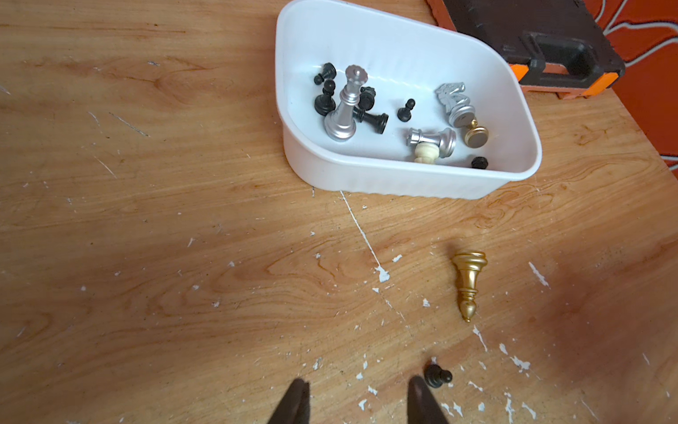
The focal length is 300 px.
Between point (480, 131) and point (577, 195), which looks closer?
point (480, 131)

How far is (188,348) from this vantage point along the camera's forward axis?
197 millimetres

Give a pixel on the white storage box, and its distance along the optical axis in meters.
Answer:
[409, 181], 0.247 meters

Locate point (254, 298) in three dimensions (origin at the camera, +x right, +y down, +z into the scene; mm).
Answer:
(-61, 59, 219)

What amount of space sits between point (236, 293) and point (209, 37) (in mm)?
239

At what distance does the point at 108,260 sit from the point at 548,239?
40.2cm

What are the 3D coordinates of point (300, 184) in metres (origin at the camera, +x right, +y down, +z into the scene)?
(-0.033, -0.022, 0.266)

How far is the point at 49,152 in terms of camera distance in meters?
0.226

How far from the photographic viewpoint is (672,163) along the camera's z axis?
19.78 inches

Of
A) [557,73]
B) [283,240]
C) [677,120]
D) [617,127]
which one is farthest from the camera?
[677,120]

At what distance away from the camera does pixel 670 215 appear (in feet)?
1.309

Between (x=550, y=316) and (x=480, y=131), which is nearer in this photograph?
(x=550, y=316)

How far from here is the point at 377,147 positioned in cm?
30.2

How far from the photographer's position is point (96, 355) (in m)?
0.184

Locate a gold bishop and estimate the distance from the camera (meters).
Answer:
[470,283], 0.252 meters

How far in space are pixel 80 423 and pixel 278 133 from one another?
0.227 m

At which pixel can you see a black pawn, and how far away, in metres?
[438, 375], 0.216 metres

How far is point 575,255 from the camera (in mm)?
319

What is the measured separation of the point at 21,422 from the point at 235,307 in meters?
0.115

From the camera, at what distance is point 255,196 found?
25.2cm
